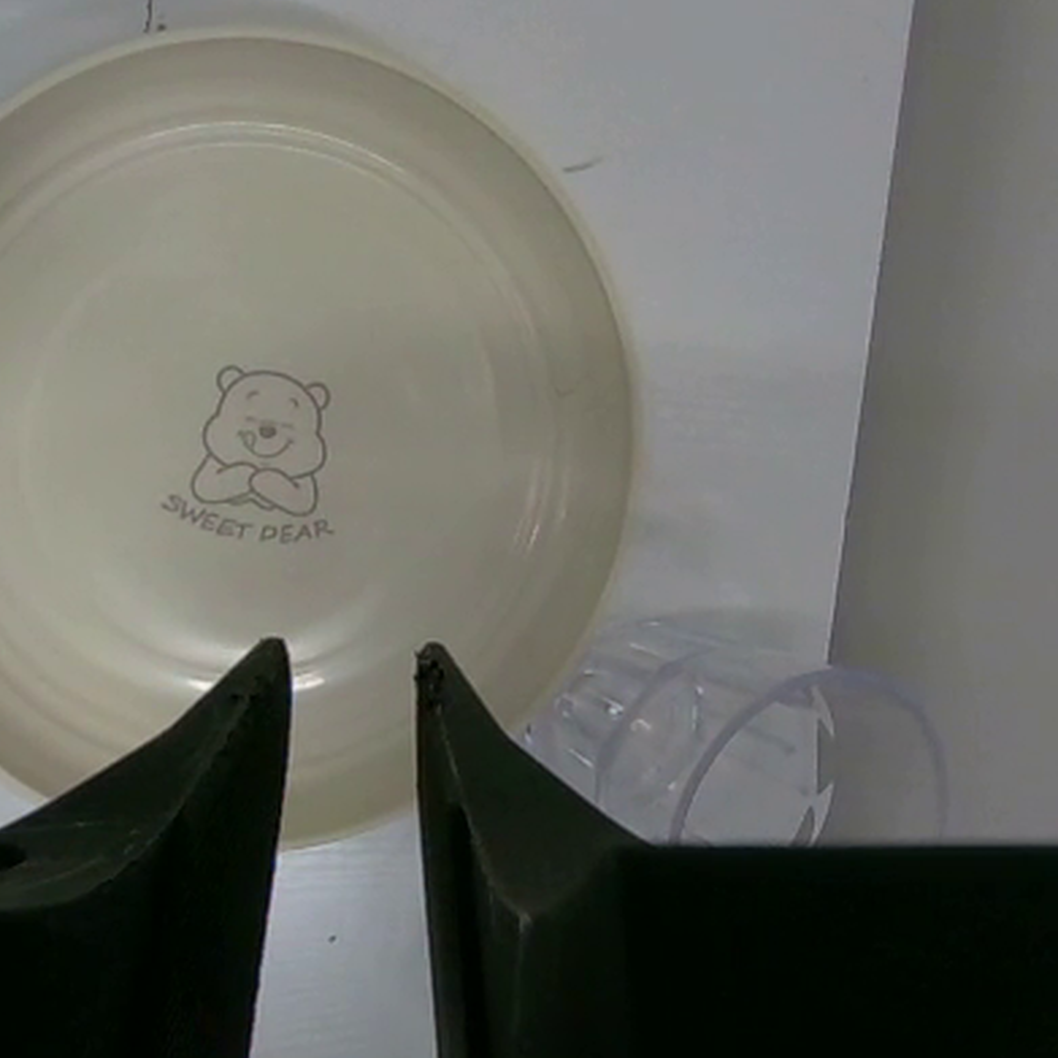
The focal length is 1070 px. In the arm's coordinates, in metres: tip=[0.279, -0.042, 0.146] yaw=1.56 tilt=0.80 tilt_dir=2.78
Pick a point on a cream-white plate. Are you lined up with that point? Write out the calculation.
Cream-white plate: pixel (234, 353)
Where the gripper would land if it went straight down: (199, 535)
Offset right in the picture ≈ 0.009 m
Offset up in the picture ≈ 0.047 m
Picture right, in the arm's axes = (cos(yaw), sin(yaw)) = (cos(1.56), sin(1.56)) = (0.011, 1.000)
Picture up, in the arm's axes = (-sin(yaw), cos(yaw)) = (-1.000, 0.011)
Move = offset right * picture right + offset up * picture up = 0.009 * (0.011, 1.000) + 0.047 * (-1.000, 0.011) = (-0.047, 0.010) m
Target = tip + move = (0.279, -0.042) + (-0.047, 0.010) = (0.232, -0.032) m
Length of the move = sqrt((-0.047)^2 + 0.010^2) = 0.048 m
Lined up (within 0.02 m)? 0.048 >= 0.02, so no
